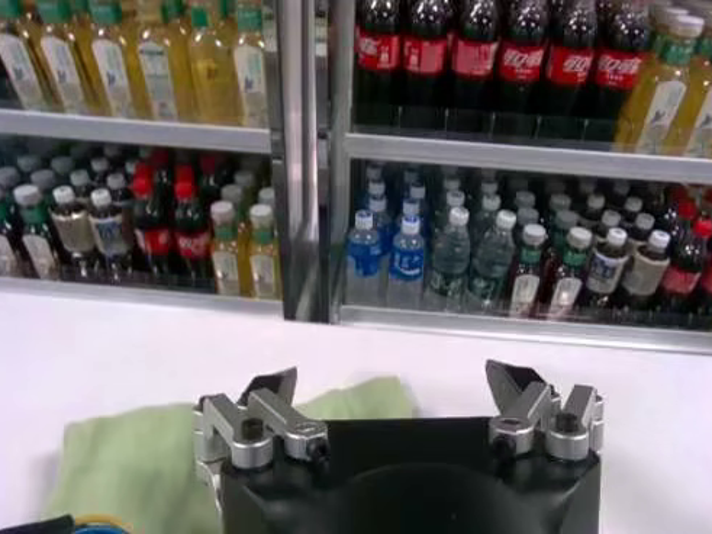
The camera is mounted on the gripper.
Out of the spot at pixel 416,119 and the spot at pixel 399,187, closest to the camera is the spot at pixel 416,119.
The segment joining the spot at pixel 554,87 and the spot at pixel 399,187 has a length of 358 millimetres.
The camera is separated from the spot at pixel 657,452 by 226 millimetres.
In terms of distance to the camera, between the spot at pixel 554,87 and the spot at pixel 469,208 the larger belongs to the spot at pixel 469,208.
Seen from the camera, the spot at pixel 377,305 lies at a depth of 926 millimetres.
